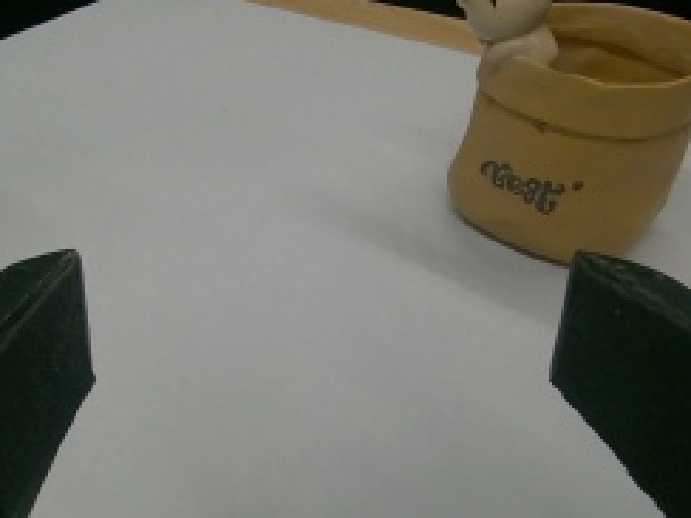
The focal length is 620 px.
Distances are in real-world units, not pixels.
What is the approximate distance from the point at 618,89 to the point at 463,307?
90 millimetres

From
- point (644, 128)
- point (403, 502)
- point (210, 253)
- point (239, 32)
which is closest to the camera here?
point (403, 502)

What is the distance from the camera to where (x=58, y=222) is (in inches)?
11.15

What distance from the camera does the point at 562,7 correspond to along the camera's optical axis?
256mm

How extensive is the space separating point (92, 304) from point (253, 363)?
76mm

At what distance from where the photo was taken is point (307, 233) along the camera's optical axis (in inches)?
10.83

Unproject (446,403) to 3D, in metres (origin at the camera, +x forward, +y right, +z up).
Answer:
(0.206, 0.032, -0.047)

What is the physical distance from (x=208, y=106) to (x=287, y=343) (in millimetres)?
200

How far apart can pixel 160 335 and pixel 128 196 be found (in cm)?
10.0

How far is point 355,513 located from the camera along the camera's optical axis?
17.7cm

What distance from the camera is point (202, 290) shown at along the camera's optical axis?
24.8cm

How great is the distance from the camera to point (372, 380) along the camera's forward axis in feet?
0.700

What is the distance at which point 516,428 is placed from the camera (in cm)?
19.9

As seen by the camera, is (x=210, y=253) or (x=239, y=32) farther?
(x=239, y=32)

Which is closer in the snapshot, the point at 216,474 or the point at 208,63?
the point at 216,474

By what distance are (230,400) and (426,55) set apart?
29.3cm

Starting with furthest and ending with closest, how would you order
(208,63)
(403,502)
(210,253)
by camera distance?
(208,63)
(210,253)
(403,502)

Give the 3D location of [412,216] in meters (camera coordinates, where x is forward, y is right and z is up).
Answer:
(0.283, 0.029, 0.019)

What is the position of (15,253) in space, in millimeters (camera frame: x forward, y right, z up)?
(266, -151, 3)

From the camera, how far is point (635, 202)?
231mm

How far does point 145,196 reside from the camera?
29.8 cm

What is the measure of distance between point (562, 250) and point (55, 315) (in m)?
0.205

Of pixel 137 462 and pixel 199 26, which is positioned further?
pixel 199 26
